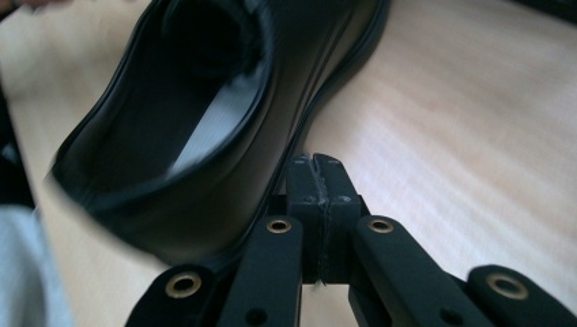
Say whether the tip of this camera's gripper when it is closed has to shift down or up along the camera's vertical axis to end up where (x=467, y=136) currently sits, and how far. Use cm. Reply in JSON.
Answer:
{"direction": "up", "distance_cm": 2.4}

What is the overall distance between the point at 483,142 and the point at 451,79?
0.150 ft

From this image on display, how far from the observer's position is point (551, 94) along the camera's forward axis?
165mm

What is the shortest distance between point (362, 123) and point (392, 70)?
45 millimetres

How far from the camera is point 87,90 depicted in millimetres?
273

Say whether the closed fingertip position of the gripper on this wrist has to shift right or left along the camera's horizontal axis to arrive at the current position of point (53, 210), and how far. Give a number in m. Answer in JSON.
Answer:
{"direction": "left", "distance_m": 0.189}

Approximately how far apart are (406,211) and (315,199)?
0.099 m

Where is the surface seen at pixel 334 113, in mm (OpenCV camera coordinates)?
(31, -33, 195)

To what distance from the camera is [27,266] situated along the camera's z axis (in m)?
0.231

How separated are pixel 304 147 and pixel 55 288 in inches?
7.71

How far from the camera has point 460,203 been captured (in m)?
0.154

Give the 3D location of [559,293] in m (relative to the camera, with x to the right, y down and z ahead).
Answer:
(0.120, 0.057, 0.129)

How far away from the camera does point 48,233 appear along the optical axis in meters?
0.218

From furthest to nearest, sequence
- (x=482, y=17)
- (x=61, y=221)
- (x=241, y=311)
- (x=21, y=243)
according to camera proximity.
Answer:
(x=21, y=243) → (x=61, y=221) → (x=482, y=17) → (x=241, y=311)

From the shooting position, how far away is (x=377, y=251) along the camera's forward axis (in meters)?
0.063

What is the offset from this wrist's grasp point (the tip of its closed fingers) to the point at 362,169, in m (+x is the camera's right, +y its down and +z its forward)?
(0.036, -0.005, 0.063)

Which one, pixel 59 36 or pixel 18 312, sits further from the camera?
pixel 59 36

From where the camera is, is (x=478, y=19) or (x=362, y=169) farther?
(x=478, y=19)

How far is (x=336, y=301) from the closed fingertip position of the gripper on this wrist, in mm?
75

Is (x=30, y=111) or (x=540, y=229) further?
(x=30, y=111)

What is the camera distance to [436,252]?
148 millimetres

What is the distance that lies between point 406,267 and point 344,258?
0.024m

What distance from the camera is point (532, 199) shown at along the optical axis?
14.6 cm

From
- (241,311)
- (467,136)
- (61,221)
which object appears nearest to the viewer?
(241,311)

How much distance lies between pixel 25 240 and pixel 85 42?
0.200 metres

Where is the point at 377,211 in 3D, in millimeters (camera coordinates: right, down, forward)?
(50, 26, 163)

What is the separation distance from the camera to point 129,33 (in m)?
0.292
